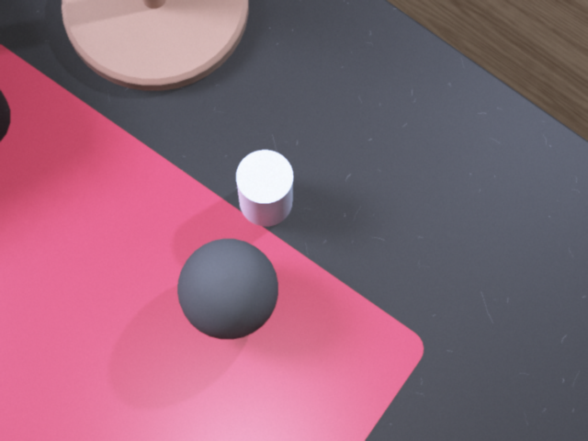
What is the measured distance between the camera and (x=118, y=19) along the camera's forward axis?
623mm

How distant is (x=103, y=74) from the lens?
618 mm

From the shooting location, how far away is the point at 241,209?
599 mm

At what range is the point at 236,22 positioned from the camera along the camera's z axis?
2.045ft

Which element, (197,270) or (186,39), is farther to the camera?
(186,39)

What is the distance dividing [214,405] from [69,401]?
8.3cm

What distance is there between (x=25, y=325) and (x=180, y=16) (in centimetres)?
21.4

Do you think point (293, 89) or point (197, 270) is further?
point (293, 89)

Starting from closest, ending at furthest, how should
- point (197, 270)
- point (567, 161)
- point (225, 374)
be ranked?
point (197, 270)
point (225, 374)
point (567, 161)

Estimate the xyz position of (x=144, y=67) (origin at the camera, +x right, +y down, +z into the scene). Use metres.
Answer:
(-0.093, -0.095, 0.613)

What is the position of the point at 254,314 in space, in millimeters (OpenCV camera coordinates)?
(-21, 51, 535)

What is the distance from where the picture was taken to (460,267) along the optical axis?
589 millimetres

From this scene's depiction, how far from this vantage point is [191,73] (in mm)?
613

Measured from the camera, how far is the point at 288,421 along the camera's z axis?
56.0cm

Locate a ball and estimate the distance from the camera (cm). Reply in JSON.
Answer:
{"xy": [228, 288], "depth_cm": 52.6}

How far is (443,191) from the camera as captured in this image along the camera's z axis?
0.604 metres

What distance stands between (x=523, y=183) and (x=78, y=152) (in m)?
0.274

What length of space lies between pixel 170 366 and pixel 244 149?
5.54 inches
